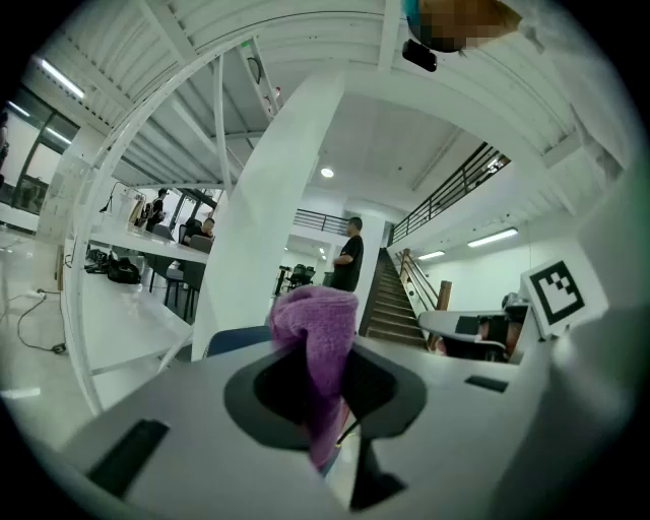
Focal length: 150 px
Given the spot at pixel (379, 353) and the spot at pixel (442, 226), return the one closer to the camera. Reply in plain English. Between the spot at pixel (379, 353) and the spot at pixel (442, 226), the one more in the foreground is the spot at pixel (379, 353).
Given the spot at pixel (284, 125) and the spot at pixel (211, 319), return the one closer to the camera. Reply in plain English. Between the spot at pixel (284, 125) and the spot at pixel (211, 319), the one more in the foreground is the spot at pixel (211, 319).
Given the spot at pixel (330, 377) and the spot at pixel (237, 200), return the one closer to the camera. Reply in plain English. Between the spot at pixel (330, 377) and the spot at pixel (237, 200), the one more in the foreground is the spot at pixel (330, 377).
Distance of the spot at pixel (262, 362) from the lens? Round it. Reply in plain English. The camera sees the spot at pixel (262, 362) at a depth of 0.06m.
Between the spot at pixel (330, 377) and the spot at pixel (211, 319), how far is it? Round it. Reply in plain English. The distance from the spot at pixel (211, 319) to the spot at pixel (330, 377) is 0.60m.
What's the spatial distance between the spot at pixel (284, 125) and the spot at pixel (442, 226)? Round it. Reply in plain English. The 3D distance between the spot at pixel (284, 125) and the spot at pixel (442, 226) comes to 3.61m.
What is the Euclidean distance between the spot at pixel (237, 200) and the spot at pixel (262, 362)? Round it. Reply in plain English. The real-world distance between the spot at pixel (237, 200) and the spot at pixel (262, 362) is approximately 0.64m.
